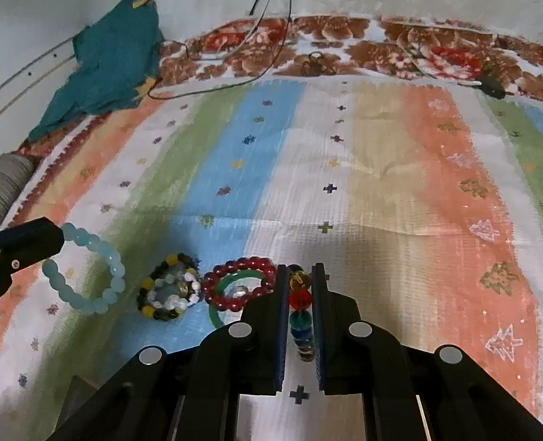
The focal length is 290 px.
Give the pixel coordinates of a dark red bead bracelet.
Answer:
[239,282]

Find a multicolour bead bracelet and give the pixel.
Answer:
(300, 312)

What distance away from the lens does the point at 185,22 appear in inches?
32.45

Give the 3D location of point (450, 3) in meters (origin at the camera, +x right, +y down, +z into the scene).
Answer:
(0.506, -0.640, 0.544)

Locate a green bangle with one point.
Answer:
(214, 316)

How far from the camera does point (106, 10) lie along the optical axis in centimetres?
80.8

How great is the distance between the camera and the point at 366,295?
251 millimetres

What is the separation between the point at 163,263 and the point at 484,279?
0.35 meters

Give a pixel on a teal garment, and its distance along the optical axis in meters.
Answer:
(112, 58), 0.704 meters

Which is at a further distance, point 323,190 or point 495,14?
point 495,14

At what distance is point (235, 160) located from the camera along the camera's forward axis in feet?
1.39

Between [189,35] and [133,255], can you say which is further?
[189,35]

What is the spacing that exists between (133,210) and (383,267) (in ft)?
1.11

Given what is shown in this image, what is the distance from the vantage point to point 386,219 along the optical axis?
301mm

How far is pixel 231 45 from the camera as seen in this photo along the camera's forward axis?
0.76 metres

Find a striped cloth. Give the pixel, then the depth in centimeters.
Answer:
(399, 180), 33.7 centimeters

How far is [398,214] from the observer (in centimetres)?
30.1

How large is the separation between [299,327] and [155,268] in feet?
0.82

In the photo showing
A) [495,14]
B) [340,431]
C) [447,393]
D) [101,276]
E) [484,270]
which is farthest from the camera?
[495,14]

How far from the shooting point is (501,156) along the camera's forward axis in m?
0.33

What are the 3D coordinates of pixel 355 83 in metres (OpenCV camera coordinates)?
(0.169, -0.287, 0.538)

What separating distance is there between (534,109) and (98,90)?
1.14 meters
